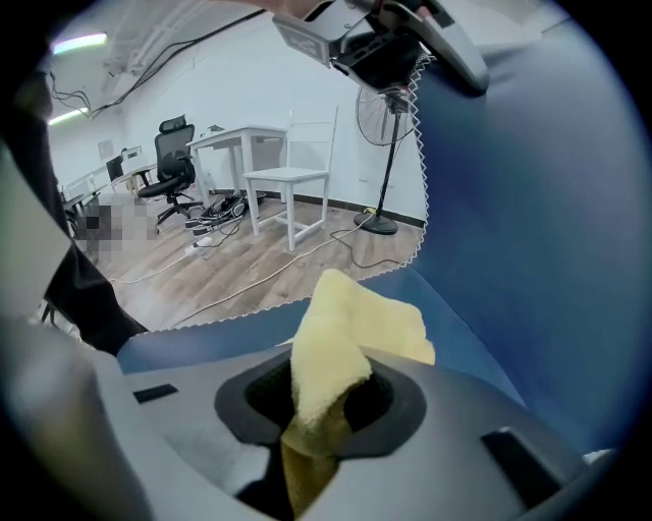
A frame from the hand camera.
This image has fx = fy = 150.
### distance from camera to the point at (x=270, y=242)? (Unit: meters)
0.955

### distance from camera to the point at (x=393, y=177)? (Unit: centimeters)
121.9

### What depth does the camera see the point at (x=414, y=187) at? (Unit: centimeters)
119.9

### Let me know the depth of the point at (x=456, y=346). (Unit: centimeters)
11.0

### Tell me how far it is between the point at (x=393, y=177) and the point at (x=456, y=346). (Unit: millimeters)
1499

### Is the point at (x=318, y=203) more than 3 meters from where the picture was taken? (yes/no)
No

